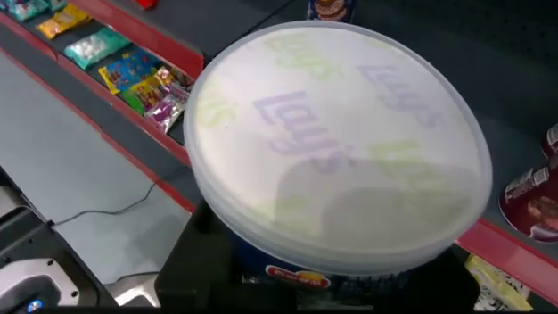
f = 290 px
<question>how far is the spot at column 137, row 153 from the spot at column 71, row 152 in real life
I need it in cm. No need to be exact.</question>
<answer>42 cm</answer>
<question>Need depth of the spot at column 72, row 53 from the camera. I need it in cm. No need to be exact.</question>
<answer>96 cm</answer>
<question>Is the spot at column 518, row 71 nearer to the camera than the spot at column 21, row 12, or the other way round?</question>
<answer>the spot at column 518, row 71</answer>
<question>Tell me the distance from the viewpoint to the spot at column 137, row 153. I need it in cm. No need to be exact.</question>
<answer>127 cm</answer>
